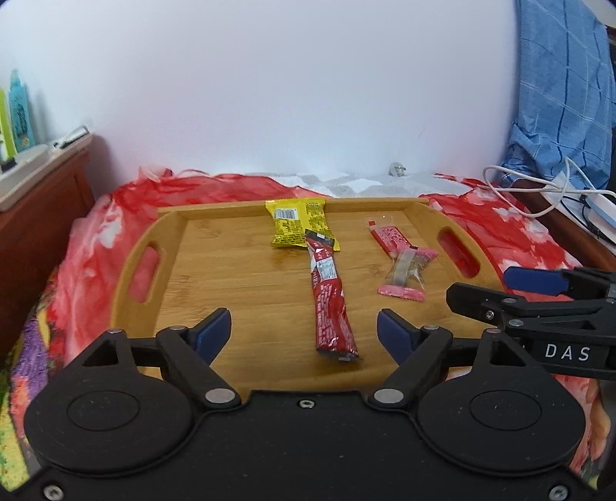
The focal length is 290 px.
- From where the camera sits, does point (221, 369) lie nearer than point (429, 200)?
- Yes
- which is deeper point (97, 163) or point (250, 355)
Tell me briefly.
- Looking at point (97, 163) and point (250, 355), the one further back is point (97, 163).
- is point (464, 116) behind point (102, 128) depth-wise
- Yes
